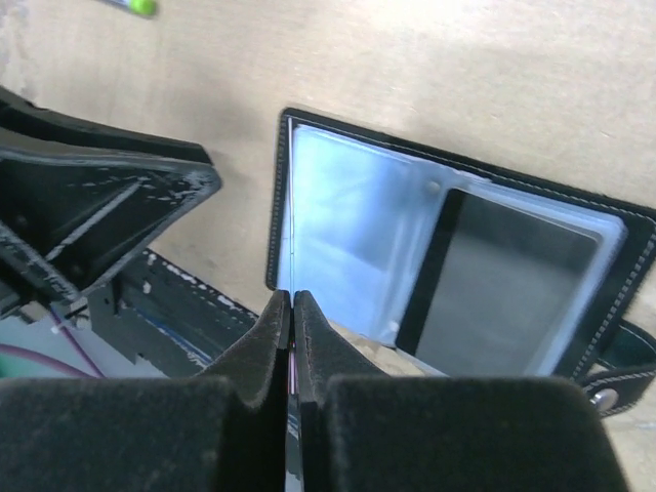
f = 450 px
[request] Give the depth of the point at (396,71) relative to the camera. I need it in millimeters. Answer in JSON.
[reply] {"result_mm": 180}
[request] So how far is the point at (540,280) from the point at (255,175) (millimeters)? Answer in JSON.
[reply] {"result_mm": 146}
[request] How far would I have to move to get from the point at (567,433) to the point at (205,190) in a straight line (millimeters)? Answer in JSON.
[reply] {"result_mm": 185}
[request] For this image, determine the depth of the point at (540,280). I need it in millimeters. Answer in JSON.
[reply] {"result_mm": 172}
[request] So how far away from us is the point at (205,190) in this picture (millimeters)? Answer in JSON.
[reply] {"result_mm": 199}
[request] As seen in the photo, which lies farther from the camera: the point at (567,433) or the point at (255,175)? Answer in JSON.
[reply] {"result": "point at (255,175)"}
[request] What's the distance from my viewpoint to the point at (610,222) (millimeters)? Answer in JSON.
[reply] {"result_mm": 157}
